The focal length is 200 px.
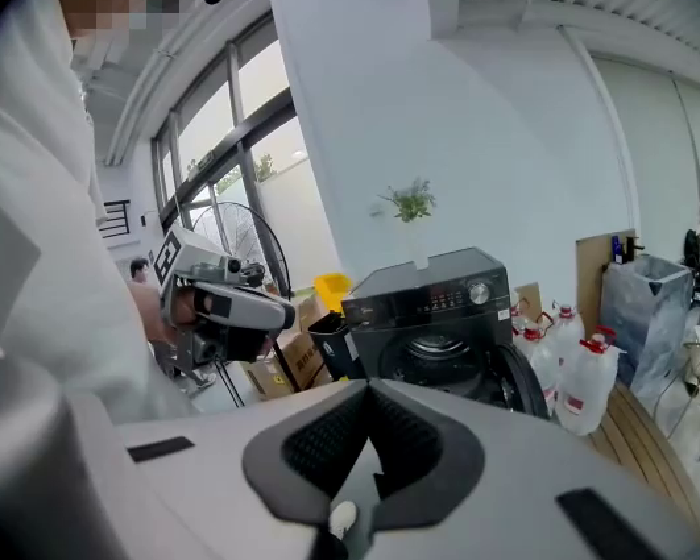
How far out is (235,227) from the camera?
2249 millimetres

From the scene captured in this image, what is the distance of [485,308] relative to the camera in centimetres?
55.1

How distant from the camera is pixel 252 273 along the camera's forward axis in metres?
1.04

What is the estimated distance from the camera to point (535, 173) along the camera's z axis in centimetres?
87.3

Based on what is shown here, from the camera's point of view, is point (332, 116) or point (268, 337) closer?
point (268, 337)

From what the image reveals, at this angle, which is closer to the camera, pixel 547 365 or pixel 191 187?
pixel 547 365

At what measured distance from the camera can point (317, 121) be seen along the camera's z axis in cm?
130.8

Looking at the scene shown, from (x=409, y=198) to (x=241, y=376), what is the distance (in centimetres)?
244.2

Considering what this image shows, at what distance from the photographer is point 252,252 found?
2.24 meters

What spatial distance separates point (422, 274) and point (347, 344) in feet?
2.67

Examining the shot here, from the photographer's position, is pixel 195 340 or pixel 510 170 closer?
pixel 195 340

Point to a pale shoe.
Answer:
(342, 518)

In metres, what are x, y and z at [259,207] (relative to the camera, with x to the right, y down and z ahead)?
(-0.997, -0.786, 2.061)

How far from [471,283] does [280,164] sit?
2.11m

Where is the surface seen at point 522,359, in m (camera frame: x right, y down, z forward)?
(0.404, 0.188, 0.358)

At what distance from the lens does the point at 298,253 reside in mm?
2064

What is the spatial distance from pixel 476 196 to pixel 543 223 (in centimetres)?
48.8

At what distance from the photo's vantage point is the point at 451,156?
105.9 centimetres
